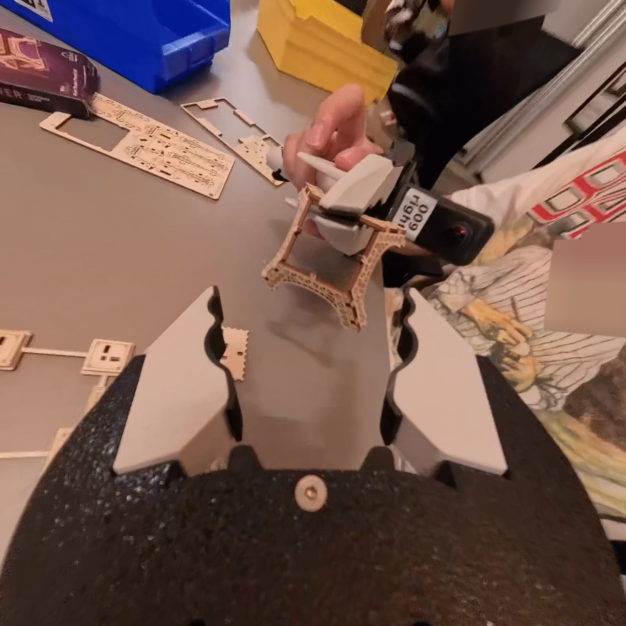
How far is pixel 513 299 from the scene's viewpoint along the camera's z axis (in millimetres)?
272

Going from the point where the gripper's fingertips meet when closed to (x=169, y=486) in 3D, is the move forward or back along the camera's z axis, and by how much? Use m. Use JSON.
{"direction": "back", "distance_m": 0.099}

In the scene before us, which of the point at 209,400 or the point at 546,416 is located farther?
the point at 546,416

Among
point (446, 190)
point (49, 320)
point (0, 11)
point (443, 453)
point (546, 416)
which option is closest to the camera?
point (443, 453)

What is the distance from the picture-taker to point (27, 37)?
0.272 m

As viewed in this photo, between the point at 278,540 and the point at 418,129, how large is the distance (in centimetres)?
121.2

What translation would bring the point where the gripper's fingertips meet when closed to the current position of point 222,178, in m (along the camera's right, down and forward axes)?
(-0.111, -0.150, 0.168)

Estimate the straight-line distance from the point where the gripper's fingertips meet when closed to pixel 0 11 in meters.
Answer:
0.501

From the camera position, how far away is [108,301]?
206 millimetres

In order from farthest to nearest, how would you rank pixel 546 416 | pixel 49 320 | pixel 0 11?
pixel 0 11, pixel 546 416, pixel 49 320

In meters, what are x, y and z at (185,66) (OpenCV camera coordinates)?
(-0.170, -0.327, 0.348)

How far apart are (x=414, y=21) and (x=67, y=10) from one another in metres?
0.715

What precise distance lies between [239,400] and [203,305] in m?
0.125

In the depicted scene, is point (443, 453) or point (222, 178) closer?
point (443, 453)

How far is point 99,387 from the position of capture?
0.177 meters

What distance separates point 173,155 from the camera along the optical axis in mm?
304

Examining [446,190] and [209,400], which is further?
[446,190]

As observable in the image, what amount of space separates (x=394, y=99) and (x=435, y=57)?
0.152 metres

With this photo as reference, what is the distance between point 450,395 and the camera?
0.074 meters

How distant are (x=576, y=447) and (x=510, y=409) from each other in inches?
8.23

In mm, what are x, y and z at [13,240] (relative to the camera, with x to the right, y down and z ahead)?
(-225, -54, 197)

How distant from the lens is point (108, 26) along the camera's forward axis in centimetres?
29.0

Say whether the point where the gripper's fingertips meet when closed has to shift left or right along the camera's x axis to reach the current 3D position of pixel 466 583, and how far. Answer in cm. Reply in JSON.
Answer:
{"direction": "right", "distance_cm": 2.3}

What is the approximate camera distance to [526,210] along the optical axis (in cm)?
32.5

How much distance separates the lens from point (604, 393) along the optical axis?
197 millimetres

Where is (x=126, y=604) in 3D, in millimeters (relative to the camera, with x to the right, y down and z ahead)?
(-27, 42, 38)

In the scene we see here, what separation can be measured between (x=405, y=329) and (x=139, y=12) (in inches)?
16.58
